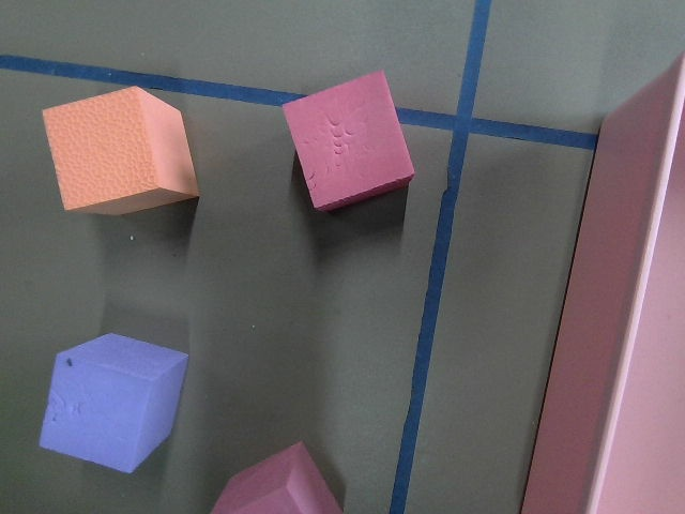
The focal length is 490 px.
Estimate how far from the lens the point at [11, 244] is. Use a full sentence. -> Relative to the camera, the point at [11, 244] sits at a depth of 35.5 cm.
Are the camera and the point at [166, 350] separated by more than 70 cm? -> No.
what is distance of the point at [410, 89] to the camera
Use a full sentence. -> Measured from the camera, the point at [410, 89] is 32.9 cm away.
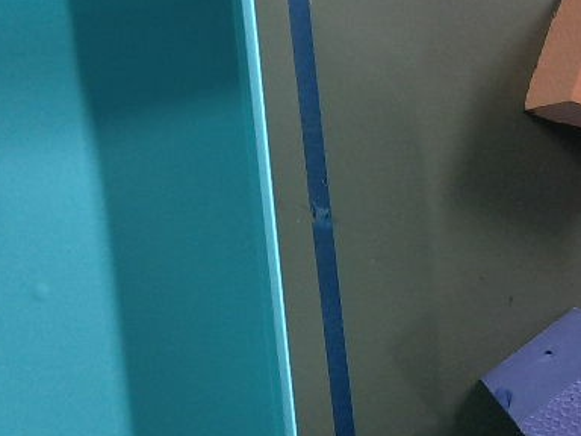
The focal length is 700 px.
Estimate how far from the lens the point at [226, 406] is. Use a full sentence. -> Relative to the camera, the point at [226, 406] sits at a depth of 35.8 cm.
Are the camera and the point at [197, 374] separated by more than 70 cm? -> No.
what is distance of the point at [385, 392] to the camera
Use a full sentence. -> Measured from the camera, the point at [385, 392] is 35.9 cm away.
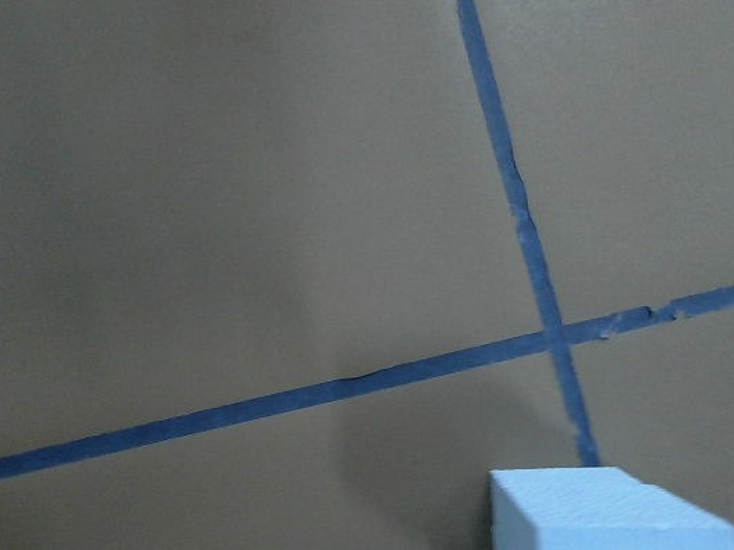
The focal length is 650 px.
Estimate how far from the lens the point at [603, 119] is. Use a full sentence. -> Relative to the camera, the point at [603, 119] sits at a depth of 31.3 cm.
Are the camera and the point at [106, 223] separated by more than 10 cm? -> Yes.
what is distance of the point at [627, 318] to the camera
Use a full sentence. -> Measured from the camera, the point at [627, 318] is 30.5 cm away.
